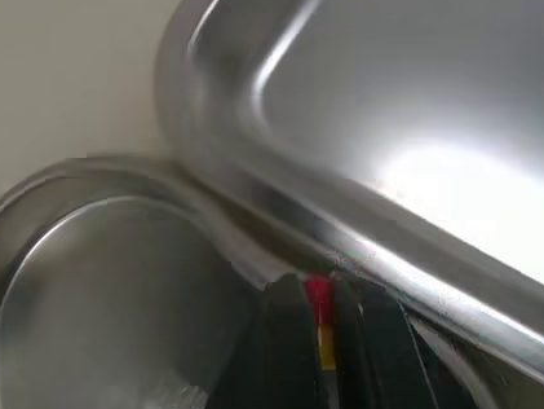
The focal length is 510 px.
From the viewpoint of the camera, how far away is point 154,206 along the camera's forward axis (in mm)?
167

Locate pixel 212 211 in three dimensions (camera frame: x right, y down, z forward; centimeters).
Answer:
(-1.7, 0.2, 14.9)

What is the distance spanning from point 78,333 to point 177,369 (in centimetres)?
3.7

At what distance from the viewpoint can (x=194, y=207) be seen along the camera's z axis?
0.500 ft

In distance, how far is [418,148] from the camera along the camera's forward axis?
0.522 ft

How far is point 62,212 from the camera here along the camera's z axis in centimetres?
17.6

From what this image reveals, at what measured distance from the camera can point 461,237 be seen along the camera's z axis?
0.481 feet

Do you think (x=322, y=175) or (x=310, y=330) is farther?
(x=322, y=175)

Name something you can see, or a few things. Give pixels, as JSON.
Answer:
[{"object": "red-yellow capsule", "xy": [324, 342]}]

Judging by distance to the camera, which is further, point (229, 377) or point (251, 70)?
point (251, 70)

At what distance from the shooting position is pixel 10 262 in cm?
17.4

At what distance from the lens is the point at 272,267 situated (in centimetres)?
13.8

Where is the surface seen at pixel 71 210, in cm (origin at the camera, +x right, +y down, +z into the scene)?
(-6.9, 0.2, 17.7)

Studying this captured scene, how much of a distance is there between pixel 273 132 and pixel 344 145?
2.5 cm

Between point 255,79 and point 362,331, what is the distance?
122 mm

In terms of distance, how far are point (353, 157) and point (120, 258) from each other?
8.7cm

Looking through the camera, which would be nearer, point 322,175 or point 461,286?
point 461,286

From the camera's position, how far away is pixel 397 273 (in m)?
0.126
